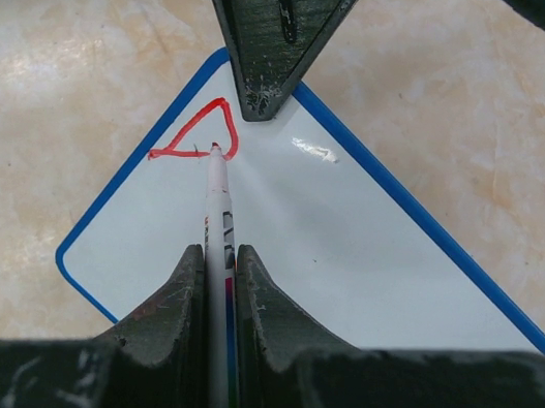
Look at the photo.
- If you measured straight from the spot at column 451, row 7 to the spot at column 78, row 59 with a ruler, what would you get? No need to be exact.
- approximately 33 cm
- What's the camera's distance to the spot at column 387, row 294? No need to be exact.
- approximately 21 cm
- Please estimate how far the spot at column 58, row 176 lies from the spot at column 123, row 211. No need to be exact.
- approximately 12 cm
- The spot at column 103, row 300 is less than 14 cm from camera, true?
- no
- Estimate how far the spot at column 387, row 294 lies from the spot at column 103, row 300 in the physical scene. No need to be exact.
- approximately 18 cm
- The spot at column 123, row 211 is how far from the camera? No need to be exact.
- approximately 23 cm
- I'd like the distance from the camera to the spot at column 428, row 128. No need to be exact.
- approximately 40 cm
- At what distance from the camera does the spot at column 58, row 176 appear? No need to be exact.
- approximately 32 cm
